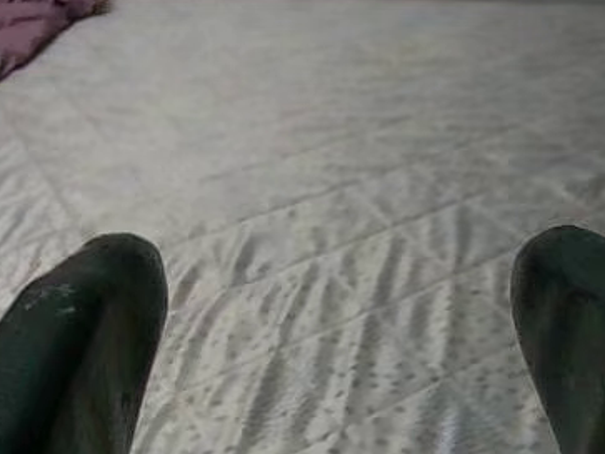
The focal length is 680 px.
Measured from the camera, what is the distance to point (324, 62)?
3.502 ft

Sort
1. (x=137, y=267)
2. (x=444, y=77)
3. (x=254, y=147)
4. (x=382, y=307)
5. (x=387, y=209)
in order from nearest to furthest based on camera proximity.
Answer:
(x=137, y=267) < (x=382, y=307) < (x=387, y=209) < (x=254, y=147) < (x=444, y=77)

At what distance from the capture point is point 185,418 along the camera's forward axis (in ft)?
1.77

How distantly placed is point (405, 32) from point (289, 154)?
0.42 m

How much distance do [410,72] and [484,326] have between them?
52.4 cm

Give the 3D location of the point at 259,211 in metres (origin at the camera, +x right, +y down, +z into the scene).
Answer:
(-0.049, -0.018, 0.761)

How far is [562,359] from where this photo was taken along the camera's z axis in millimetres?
87

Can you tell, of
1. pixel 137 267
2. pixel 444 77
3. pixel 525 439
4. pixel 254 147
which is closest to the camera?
pixel 137 267

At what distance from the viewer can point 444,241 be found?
69.9 centimetres

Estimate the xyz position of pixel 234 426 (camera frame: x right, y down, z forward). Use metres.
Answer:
(-0.054, 0.156, 0.531)

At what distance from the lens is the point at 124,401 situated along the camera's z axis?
8.6 centimetres

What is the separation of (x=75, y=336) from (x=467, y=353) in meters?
0.54

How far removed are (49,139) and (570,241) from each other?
0.93 meters

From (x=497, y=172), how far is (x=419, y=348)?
0.978 feet

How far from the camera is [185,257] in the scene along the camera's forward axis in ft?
2.31

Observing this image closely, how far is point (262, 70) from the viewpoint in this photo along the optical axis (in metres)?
1.06

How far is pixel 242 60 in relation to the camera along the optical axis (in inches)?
43.07

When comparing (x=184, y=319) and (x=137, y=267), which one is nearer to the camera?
(x=137, y=267)

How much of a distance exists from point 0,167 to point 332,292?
0.50m

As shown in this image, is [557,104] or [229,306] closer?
[229,306]

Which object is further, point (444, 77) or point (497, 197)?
point (444, 77)

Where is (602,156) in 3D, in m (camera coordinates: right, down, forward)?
(0.358, -0.085, 0.811)

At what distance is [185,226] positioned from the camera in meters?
0.75
